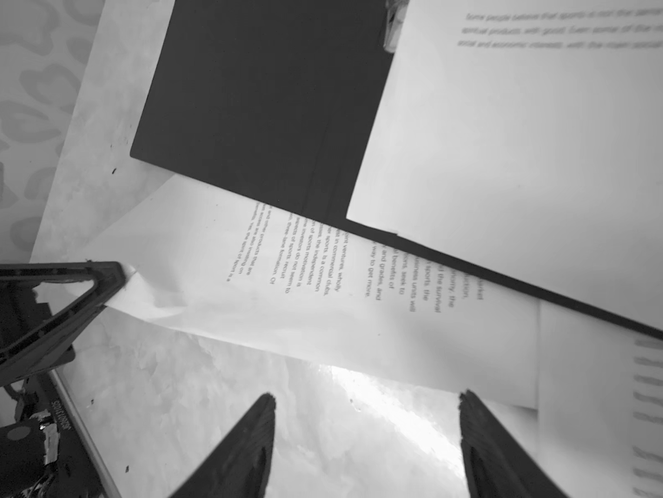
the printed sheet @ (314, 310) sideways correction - Left: 3.0 centimetres.
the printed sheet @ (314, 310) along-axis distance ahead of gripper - 8.0 centimetres.
